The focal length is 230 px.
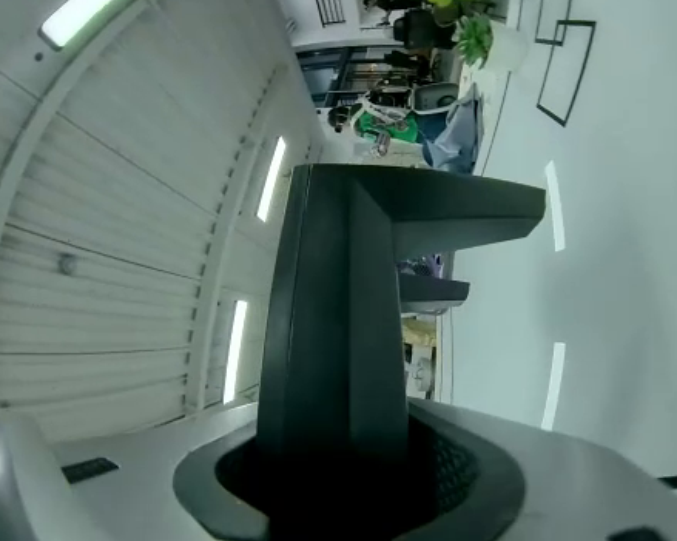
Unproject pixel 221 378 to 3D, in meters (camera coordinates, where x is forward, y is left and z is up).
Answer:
(2.731, 1.553, -1.395)

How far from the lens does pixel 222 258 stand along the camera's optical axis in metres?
2.42

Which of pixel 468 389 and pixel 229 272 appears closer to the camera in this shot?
pixel 468 389

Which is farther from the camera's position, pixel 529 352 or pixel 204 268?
pixel 204 268

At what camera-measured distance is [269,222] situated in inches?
142.15

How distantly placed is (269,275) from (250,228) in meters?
0.91

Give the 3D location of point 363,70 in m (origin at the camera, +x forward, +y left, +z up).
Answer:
(5.168, -0.579, 5.375)

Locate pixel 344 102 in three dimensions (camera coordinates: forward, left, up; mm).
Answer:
(5120, -104, 4172)

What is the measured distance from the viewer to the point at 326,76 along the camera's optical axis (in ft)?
18.25

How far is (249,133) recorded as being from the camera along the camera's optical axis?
2741 mm

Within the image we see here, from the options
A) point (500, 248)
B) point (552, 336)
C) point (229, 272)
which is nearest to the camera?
point (552, 336)

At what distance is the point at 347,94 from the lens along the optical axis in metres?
5.13

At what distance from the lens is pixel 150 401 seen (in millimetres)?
1680

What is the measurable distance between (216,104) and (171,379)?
2923mm

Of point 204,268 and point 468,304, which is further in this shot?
point 204,268

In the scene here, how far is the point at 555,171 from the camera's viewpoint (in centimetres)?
16.0

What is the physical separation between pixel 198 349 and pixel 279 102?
364.2 centimetres

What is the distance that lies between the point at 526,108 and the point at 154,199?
7.800 feet

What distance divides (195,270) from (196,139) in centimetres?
133.1

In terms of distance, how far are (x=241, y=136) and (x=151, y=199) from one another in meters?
1.47

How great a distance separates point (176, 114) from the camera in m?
1.69

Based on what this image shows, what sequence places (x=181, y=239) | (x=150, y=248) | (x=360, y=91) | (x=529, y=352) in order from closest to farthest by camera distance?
(x=529, y=352), (x=150, y=248), (x=181, y=239), (x=360, y=91)

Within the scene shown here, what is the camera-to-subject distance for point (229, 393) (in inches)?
91.17
